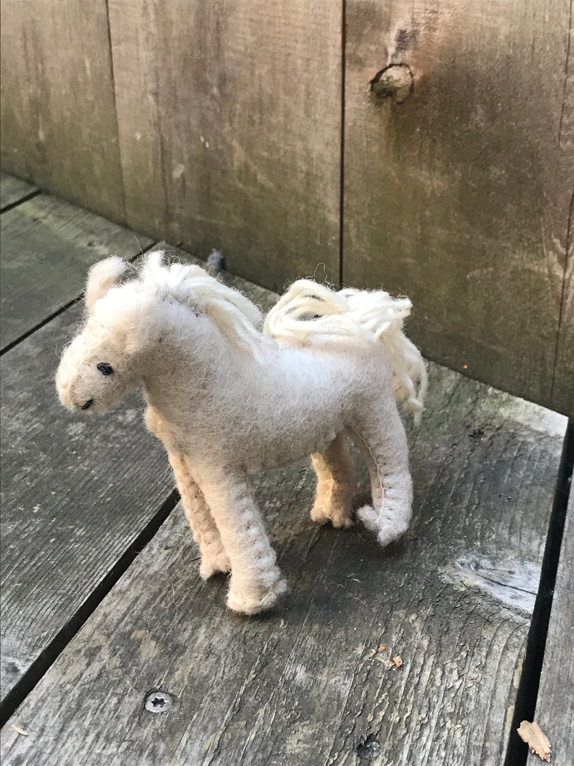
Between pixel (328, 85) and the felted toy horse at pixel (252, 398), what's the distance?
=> 19.4 cm
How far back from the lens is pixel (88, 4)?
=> 59.3 cm
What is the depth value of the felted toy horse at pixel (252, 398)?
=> 39.9 cm
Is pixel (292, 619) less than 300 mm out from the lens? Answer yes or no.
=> no
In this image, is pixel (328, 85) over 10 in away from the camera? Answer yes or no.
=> yes
